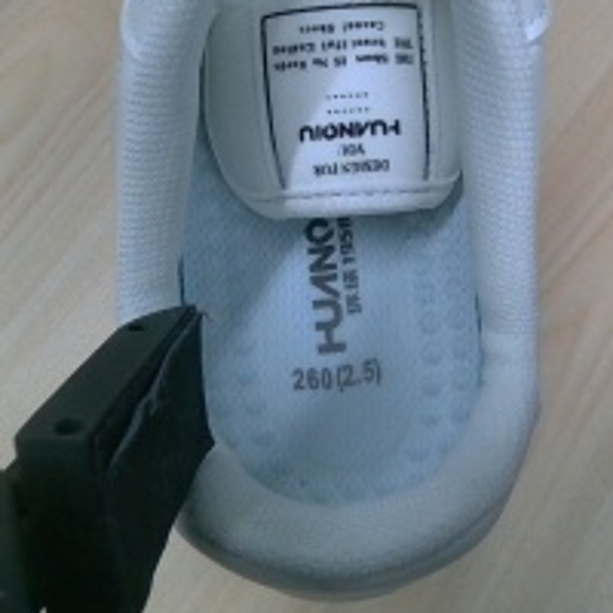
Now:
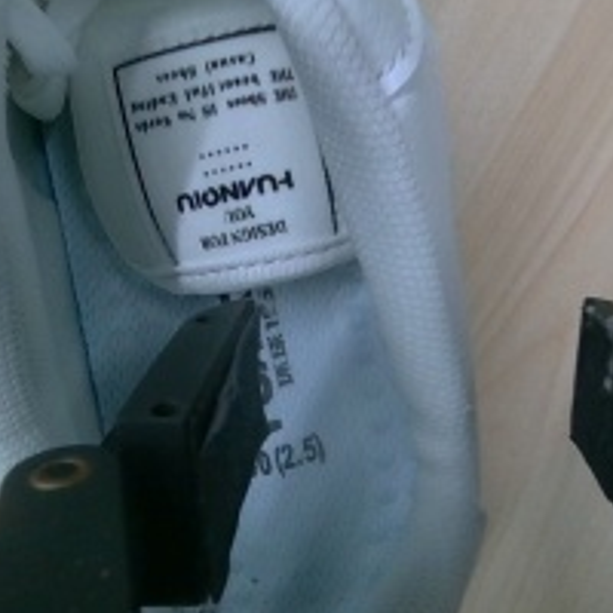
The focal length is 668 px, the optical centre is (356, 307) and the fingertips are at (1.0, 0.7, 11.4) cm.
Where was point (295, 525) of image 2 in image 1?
[347, 437]
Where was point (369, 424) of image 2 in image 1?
[423, 355]
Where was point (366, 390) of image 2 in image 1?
[424, 326]
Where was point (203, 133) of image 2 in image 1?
[332, 78]
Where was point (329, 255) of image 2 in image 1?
[418, 198]
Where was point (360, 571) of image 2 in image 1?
[400, 481]
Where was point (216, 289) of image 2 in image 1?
[315, 213]
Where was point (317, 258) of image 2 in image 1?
[408, 198]
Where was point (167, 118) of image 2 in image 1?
[303, 62]
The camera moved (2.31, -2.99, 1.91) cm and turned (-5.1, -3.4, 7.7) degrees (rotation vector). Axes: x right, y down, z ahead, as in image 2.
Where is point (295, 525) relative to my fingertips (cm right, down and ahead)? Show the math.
Same point in image 1: (347, 437)
Lens distortion: small
Without the rotation = (347, 437) rotated by (5.1, 3.4, -7.7) degrees = (400, 374)
Disparity in y = 374 - 525 = -151 px
Pixels from centre = 374 - 307 = 67 px
Depth = (focal length * move down - pixels from centre * move ahead) / disparity = (668 * (-2.99) - 67 * 1.91) / (-151) = (-1997.32 - 127.97) / (-151) = -2125.29 / (-151) = 14.1 cm
Right of the camera = (x - centre x) * depth / focal length = (295 - 356) * 14.1 / 668 = -1.3 cm
Down from the camera = (y - centre y) * depth / focal length = (525 - 307) * 14.1 / 668 = 4.6 cm
From the fingertips = (right, down, depth) - fingertips = (-1.3, 4.6, 14.1) - (1.0, 0.7, 11.4) = (-2.3, 3.9, 2.7) cm
Between the fingers? no
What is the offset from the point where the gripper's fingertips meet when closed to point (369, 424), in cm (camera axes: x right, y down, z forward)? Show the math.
Same point in image 1: (423, 355)
Lens distortion: small
Without the rotation = (423, 355) rotated by (5.1, 3.4, -7.7) degrees = (465, 284)
Disparity in y = 284 - 424 = -140 px
Pixels from centre = 284 - 307 = -23 px
Depth = (focal length * move down - pixels from centre * move ahead) / disparity = (668 * (-2.99) - (-23) * 1.91) / (-140) = (-1997.32 - (-43.93)) / (-140) = -1953.39 / (-140) = 14.0 cm
Right of the camera = (x - centre x) * depth / focal length = (369 - 356) * 14.0 / 668 = 0.3 cm
Down from the camera = (y - centre y) * depth / focal length = (424 - 307) * 14.0 / 668 = 2.5 cm
From the fingertips = (right, down, depth) - fingertips = (0.3, 2.5, 14.0) - (1.0, 0.7, 11.4) = (-0.7, 1.8, 2.6) cm
Between the fingers? no
